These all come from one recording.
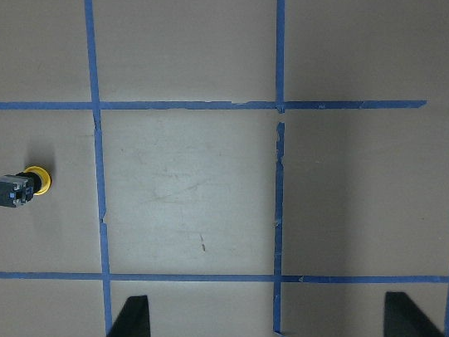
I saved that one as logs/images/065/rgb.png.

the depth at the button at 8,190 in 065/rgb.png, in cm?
45.5

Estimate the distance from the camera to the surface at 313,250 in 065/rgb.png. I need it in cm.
52.8

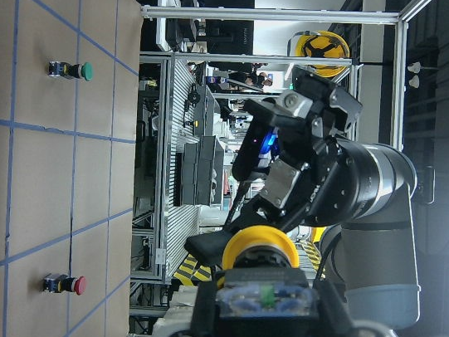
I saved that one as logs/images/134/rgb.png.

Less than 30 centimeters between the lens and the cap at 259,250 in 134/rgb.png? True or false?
true

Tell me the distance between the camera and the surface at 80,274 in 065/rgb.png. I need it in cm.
55.2

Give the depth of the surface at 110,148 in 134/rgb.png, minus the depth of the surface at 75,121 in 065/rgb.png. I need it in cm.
63.9

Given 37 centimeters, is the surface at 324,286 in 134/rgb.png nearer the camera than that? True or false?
true

